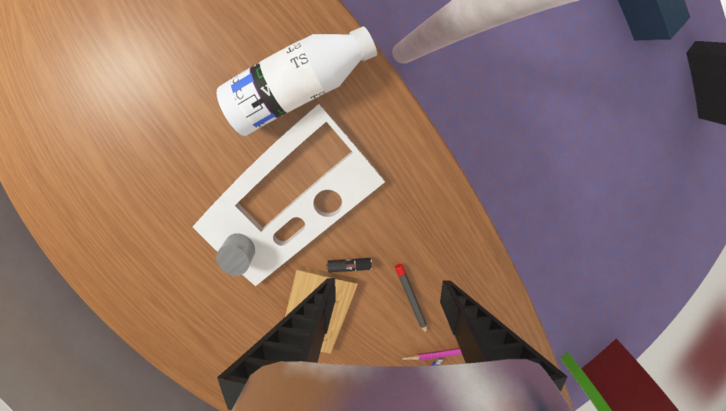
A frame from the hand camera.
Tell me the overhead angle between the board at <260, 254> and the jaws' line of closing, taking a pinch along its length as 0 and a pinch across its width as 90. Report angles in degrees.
Roughly 40°
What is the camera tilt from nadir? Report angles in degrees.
Roughly 21°
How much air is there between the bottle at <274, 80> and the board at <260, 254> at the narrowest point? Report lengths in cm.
Roughly 1.0 centimetres
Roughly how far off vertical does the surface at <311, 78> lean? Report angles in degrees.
Roughly 65°
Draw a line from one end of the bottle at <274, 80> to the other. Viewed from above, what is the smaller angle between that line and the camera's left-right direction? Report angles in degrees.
Roughly 25°
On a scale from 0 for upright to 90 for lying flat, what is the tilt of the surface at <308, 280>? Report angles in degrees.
Roughly 90°
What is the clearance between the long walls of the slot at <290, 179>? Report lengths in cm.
Roughly 4.1 centimetres
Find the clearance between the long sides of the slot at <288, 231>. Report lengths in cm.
Roughly 1.8 centimetres
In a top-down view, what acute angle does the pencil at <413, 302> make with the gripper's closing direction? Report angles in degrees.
Roughly 67°
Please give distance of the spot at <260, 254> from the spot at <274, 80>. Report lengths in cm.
Roughly 19.1 centimetres
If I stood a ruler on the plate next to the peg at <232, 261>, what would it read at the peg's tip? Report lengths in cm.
Roughly 2.9 centimetres
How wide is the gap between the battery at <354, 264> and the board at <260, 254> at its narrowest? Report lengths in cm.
Roughly 3.2 centimetres
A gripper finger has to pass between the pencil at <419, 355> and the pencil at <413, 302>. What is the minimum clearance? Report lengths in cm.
Roughly 4.8 centimetres
